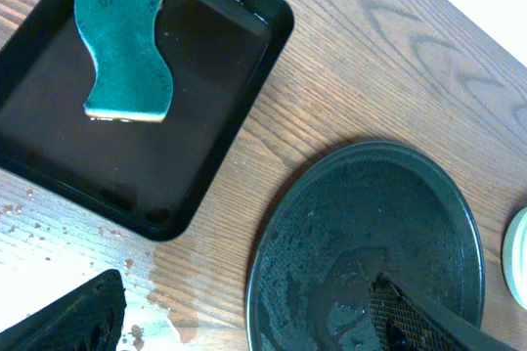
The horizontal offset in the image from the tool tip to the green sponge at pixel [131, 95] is 99 mm left.
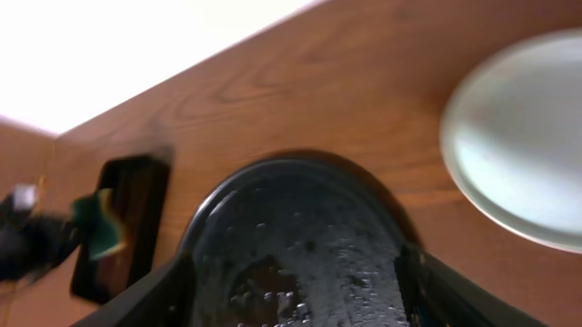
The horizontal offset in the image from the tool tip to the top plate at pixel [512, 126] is 208 mm right.
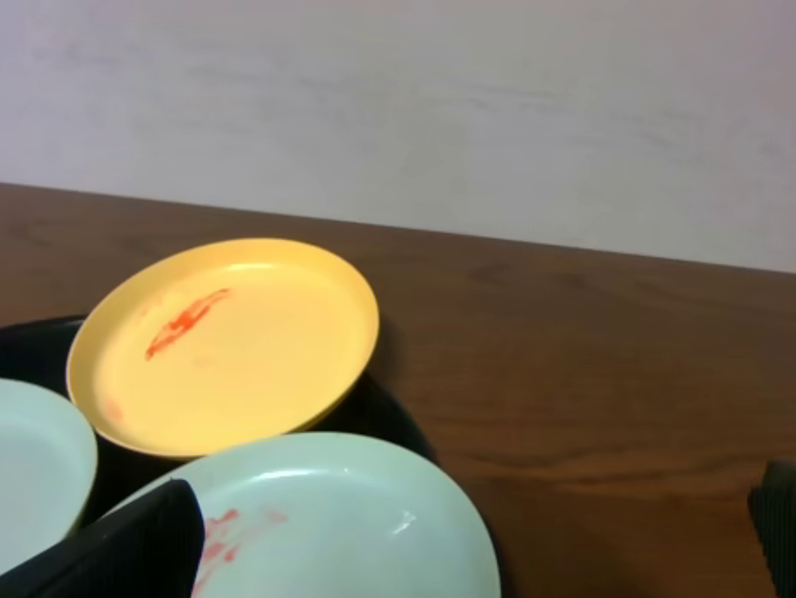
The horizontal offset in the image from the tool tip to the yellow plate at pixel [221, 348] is 156 mm left.
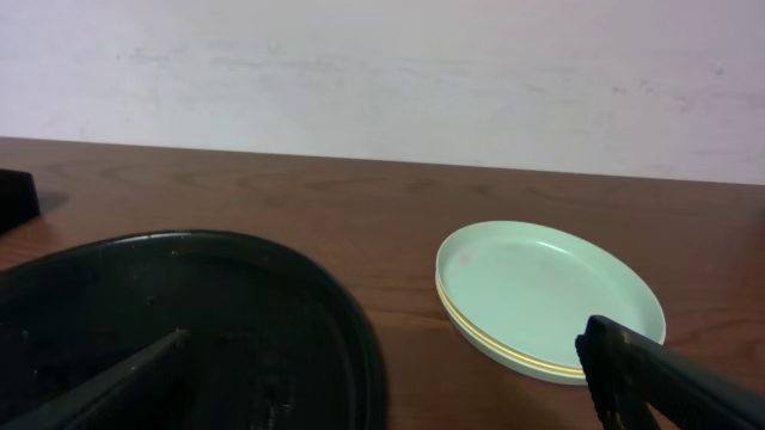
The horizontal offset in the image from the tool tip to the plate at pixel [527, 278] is 139 mm right.
